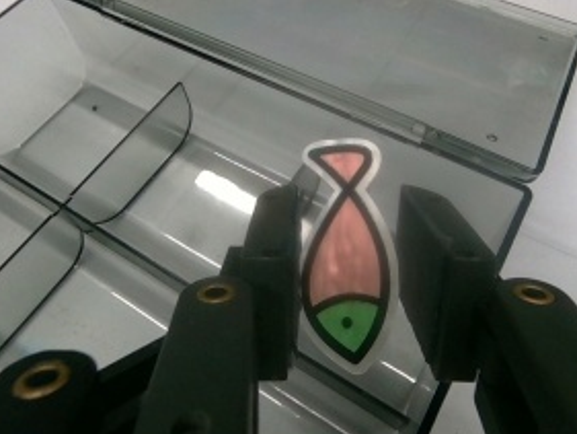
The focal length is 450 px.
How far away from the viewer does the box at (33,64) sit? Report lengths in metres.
Approximately 0.178 m

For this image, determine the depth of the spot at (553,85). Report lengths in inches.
Approximately 7.0 in

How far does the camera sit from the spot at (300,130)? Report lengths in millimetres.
Approximately 174 mm

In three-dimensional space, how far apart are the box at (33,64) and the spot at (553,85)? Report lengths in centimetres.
Approximately 21.0 cm

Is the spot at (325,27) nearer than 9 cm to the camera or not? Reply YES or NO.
NO

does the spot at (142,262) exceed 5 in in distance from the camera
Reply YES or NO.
YES

